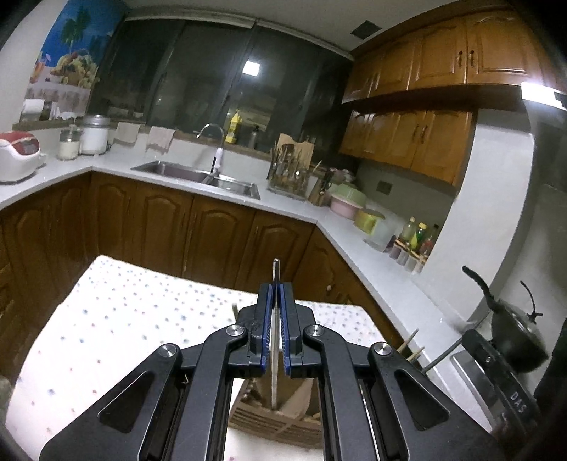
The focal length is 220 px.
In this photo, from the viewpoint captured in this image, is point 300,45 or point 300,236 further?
point 300,45

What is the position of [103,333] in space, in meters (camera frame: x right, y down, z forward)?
(-0.303, 0.179, 0.272)

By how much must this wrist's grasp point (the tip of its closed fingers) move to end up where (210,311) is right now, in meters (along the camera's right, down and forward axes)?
(-0.136, 0.135, 0.313)

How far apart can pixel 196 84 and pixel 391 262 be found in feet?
6.341

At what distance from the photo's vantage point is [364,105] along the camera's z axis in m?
1.352

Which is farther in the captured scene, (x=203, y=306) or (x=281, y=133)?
(x=281, y=133)

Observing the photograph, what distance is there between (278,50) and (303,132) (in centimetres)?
82.3

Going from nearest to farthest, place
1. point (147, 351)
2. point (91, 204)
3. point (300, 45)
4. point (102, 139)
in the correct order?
point (147, 351) < point (91, 204) < point (102, 139) < point (300, 45)

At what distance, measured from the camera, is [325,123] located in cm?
173.5

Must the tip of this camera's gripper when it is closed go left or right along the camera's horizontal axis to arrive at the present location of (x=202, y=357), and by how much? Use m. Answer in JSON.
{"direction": "left", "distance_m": 0.023}

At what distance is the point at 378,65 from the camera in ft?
3.503

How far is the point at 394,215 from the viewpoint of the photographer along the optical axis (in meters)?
1.349

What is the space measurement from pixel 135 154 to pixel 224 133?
0.756 meters

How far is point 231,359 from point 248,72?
2.003 m

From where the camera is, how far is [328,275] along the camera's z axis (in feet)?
3.310

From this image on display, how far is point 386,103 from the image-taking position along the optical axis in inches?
43.73

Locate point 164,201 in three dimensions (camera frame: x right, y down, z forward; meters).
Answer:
(-0.597, -0.176, 1.099)

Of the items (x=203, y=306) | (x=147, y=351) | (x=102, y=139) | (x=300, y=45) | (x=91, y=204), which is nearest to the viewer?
(x=147, y=351)

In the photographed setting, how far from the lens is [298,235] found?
4.268ft

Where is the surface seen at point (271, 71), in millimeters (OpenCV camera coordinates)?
(-12, -1386, 1509)

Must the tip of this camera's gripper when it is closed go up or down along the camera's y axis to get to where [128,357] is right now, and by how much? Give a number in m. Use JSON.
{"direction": "down", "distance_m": 0.173}

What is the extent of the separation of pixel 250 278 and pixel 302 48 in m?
1.977

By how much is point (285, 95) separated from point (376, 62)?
82.9cm

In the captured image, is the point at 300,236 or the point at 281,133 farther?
the point at 281,133

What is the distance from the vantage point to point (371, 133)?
51.58 inches

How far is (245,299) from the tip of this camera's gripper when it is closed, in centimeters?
41.7

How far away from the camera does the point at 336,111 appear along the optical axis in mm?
1710
